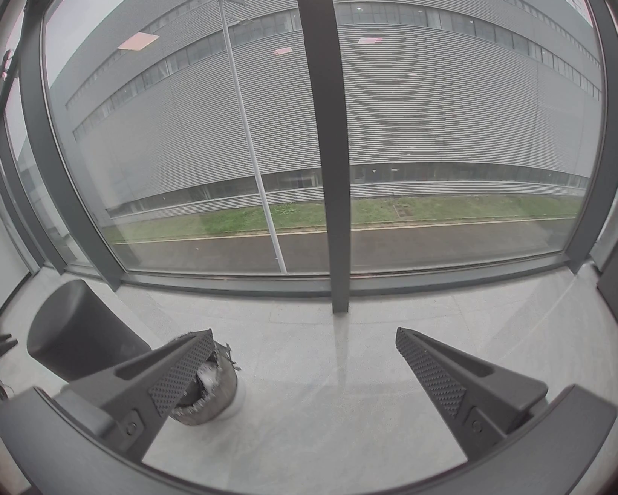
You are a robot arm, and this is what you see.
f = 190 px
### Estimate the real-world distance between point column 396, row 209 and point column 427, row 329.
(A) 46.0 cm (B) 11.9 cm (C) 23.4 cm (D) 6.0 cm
A

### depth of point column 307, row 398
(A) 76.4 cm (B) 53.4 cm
B

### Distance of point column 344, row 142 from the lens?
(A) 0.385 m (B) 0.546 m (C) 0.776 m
A

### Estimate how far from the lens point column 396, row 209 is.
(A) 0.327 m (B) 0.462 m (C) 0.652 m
C

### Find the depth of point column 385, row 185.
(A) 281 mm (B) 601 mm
B

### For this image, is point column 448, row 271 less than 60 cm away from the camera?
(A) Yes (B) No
B

